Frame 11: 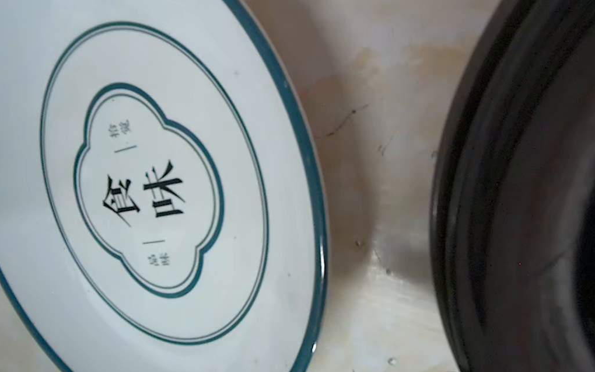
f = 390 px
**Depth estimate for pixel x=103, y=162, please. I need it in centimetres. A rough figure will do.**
Around 17 centimetres.

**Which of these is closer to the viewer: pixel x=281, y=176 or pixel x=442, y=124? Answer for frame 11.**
Pixel x=442, y=124.

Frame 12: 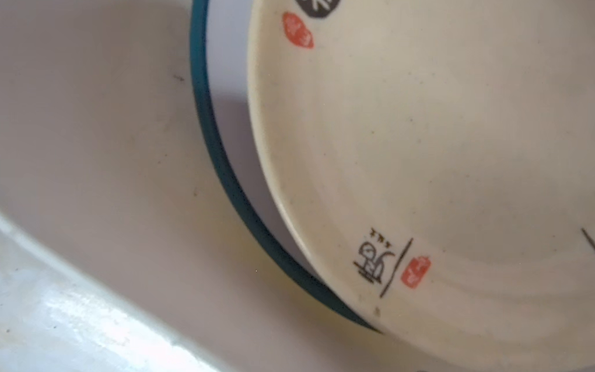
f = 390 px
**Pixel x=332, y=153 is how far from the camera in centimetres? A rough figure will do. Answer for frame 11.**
Around 12 centimetres.

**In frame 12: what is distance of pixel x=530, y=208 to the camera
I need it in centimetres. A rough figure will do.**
Around 12 centimetres.

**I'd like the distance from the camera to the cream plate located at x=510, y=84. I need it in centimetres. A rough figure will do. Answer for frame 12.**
Around 12 centimetres.

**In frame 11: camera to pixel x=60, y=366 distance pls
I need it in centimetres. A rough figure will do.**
Around 20 centimetres.

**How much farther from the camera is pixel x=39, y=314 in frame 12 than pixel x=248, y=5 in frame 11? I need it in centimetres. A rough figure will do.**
5 centimetres.

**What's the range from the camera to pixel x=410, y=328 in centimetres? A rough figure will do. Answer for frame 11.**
Around 12 centimetres.

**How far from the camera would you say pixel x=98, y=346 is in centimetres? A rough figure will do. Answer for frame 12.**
Around 17 centimetres.

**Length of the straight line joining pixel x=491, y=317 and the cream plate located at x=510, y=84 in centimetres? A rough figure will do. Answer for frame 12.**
Around 7 centimetres.

